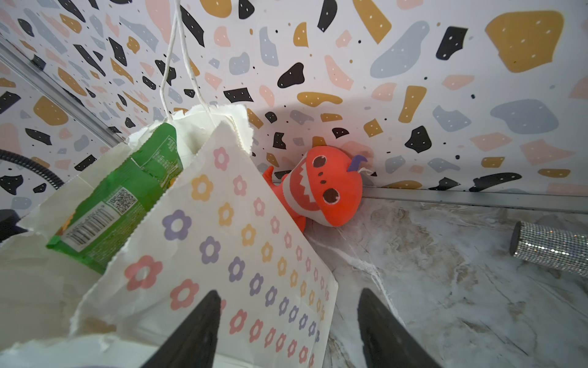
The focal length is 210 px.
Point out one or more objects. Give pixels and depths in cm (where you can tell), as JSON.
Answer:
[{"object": "glittery silver tube", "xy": [553, 245]}, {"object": "red-orange plush", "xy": [325, 188], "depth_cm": 30.0}, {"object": "green packet", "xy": [127, 197], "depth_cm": 17.3}]

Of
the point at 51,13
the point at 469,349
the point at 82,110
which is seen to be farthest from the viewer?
the point at 82,110

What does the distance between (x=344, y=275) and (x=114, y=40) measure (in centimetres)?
52.4

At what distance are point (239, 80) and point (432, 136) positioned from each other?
0.967 ft

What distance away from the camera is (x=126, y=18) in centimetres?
31.5

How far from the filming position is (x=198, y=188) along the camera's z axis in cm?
11.7

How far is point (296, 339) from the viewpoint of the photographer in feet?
0.647

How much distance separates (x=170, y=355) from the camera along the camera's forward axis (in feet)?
0.197

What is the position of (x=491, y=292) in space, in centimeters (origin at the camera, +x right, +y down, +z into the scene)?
(22.3, 11.3, 22.6)

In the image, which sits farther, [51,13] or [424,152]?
[51,13]

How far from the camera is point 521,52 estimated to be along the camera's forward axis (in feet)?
0.621

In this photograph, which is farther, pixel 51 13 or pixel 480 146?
pixel 51 13

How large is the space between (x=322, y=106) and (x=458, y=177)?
22.8 centimetres

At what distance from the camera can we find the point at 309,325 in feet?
0.704

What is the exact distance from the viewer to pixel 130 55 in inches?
14.46

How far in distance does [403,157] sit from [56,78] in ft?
2.615

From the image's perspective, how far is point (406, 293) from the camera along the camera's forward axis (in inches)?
10.06

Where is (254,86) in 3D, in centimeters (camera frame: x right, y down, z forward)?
(-5.5, -14.3, 32.7)
